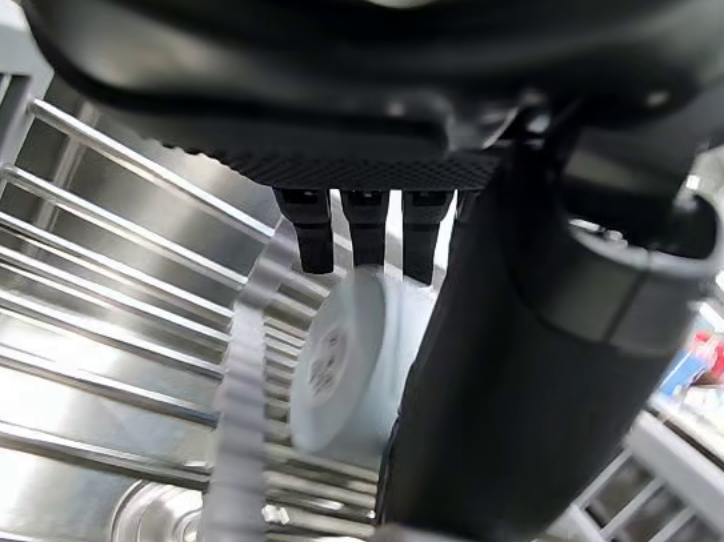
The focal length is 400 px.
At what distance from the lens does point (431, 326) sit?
6.0 centimetres

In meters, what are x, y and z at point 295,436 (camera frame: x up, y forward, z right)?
(-0.054, 0.129, -0.022)

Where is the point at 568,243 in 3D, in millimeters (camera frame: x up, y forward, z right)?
(3, 42, 22)

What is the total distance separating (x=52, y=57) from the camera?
51 mm

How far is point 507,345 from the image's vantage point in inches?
1.91

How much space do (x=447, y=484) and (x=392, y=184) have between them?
0.054 metres

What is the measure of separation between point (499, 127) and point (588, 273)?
2.2 centimetres

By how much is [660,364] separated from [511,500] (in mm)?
30

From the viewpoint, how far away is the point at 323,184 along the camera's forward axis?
80mm

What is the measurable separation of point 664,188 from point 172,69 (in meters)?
0.058

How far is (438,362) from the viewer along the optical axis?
0.057m

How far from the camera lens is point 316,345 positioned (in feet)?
0.471

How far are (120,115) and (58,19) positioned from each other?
0.43 inches

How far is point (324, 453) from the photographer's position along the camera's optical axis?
0.115 m

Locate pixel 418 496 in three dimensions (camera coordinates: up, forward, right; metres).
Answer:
(-0.038, 0.064, 0.009)

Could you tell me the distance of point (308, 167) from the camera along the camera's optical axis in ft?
0.236

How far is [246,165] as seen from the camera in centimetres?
7.3
